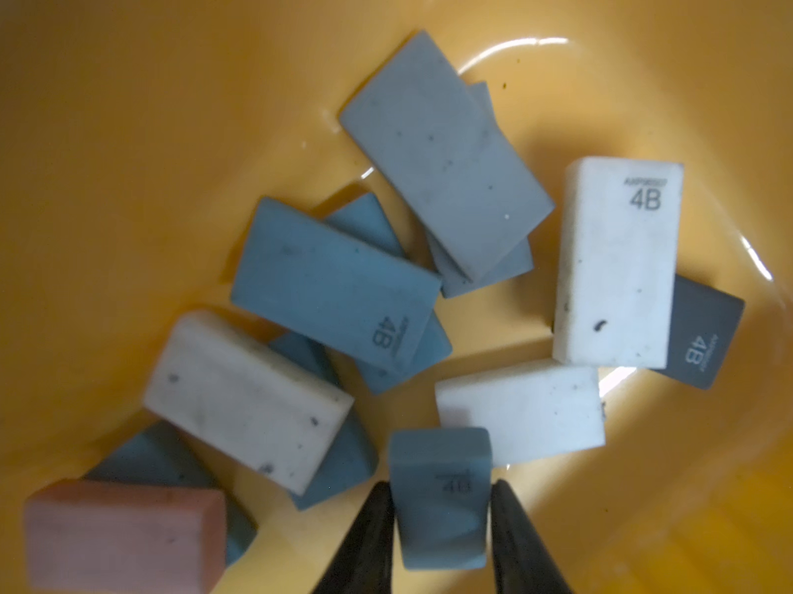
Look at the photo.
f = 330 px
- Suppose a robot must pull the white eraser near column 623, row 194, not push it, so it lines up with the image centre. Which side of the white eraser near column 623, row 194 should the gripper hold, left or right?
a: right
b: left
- b
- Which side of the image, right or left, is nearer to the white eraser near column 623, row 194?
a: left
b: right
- b
